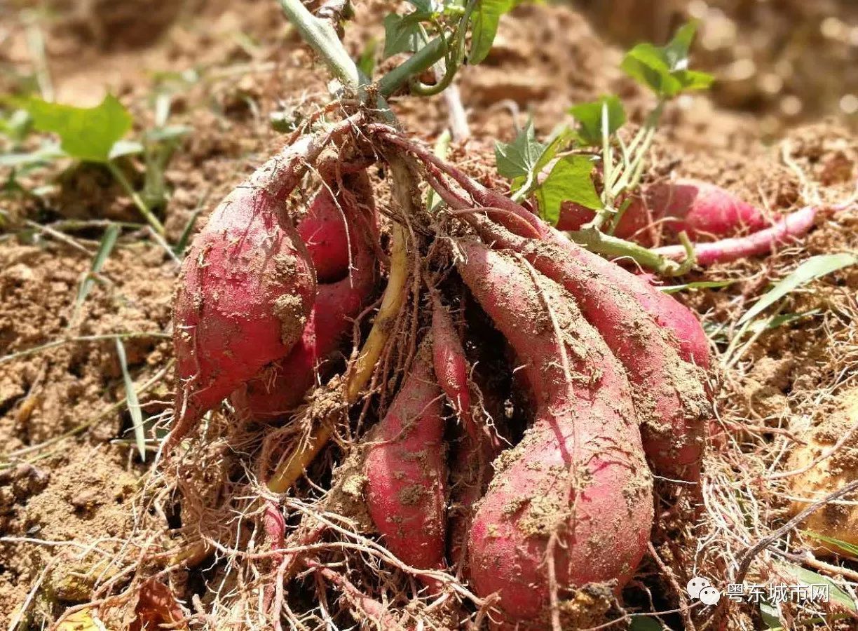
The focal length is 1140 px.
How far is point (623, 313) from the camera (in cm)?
53.6
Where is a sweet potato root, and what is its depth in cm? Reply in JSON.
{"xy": [613, 274], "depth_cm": 55.4}
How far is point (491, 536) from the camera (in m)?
0.499
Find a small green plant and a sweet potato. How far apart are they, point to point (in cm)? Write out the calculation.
Small green plant: at (601, 152), depth ≈ 66.0 cm
Sweet potato: at (561, 451), depth ≈ 50.5 cm
Difference in the image plane ≈ 16.0 cm
Depth difference = 66.0 − 50.5 = 15.5 cm
Straight-line distance = √(difference in the image plane² + depth difference²) = √(16.0² + 15.5²) = 22.3 cm
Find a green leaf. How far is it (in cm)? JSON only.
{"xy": [132, 401], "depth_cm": 62.0}
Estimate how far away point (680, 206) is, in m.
0.656
